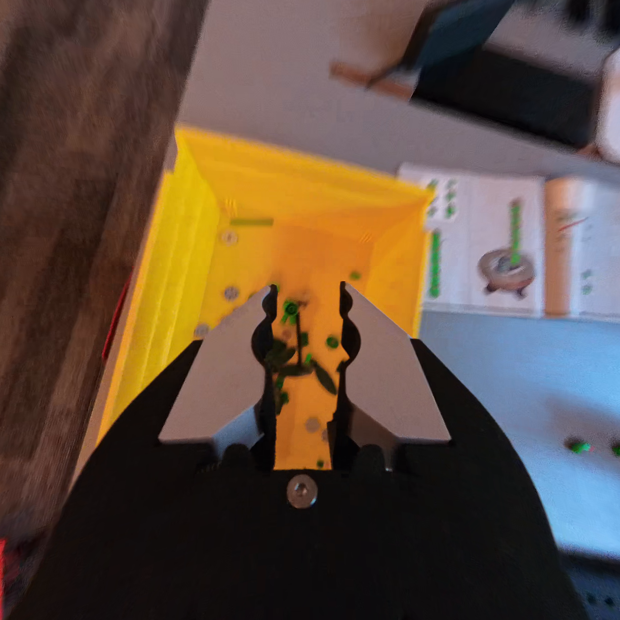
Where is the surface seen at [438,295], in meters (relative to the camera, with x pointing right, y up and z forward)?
(0.157, 0.017, 0.318)

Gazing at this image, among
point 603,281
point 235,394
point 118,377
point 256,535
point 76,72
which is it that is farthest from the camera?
point 76,72

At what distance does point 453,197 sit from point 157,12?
1510 mm

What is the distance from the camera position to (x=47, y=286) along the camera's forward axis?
0.944 m

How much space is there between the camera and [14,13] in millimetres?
993

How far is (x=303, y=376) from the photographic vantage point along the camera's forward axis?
0.292m

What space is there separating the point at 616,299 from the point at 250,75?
54.3cm

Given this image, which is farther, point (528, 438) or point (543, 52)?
point (543, 52)

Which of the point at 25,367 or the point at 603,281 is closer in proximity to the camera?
the point at 603,281

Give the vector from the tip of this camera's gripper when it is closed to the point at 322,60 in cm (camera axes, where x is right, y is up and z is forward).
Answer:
(1.6, 29.6, 17.1)

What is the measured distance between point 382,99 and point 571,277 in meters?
0.323

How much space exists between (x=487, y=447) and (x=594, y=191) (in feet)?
1.547

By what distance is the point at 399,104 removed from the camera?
1.086 ft

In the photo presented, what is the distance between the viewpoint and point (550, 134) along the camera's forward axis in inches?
13.84

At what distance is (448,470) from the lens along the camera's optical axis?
0.057 meters

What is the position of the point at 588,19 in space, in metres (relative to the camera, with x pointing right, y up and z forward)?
(1.313, 1.370, 1.227)

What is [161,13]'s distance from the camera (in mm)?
1051

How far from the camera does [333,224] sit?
0.290 meters

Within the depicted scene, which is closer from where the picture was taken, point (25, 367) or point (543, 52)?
point (543, 52)

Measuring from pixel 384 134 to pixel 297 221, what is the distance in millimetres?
164

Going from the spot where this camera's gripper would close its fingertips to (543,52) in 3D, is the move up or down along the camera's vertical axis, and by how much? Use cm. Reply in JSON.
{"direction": "up", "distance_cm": 33.9}

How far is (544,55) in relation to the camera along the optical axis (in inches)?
14.06

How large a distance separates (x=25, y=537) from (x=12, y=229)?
41.91 inches

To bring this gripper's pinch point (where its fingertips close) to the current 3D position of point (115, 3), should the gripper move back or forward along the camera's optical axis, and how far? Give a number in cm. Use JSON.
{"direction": "forward", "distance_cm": 88.2}

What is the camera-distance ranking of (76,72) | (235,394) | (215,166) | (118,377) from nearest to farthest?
(235,394), (118,377), (215,166), (76,72)

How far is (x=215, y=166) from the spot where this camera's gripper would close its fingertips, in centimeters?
15.7

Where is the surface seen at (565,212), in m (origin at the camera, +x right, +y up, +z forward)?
(0.319, 0.122, 0.324)
